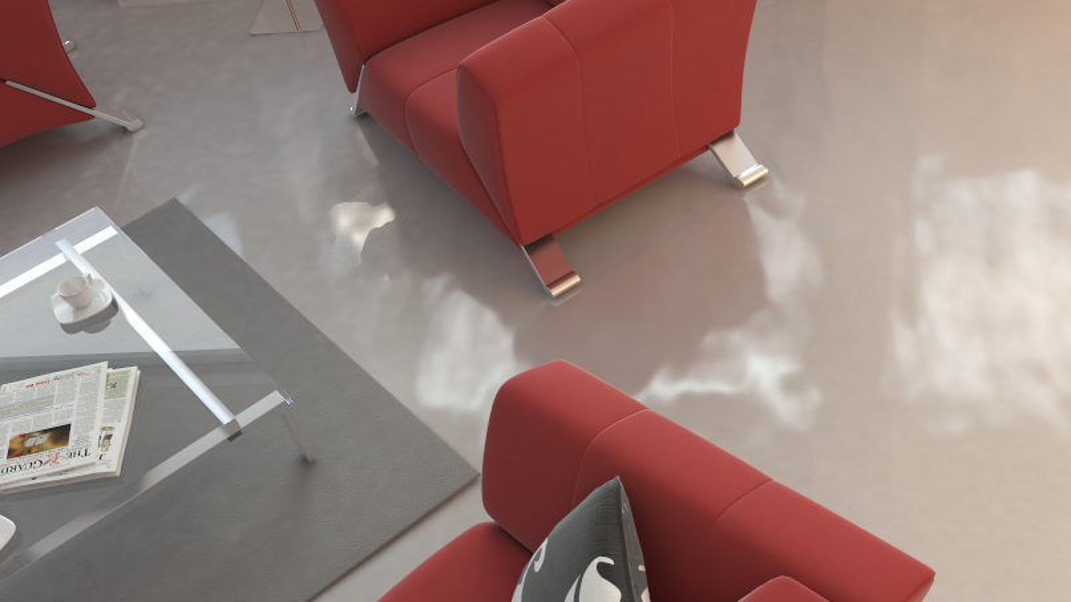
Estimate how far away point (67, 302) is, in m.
3.071
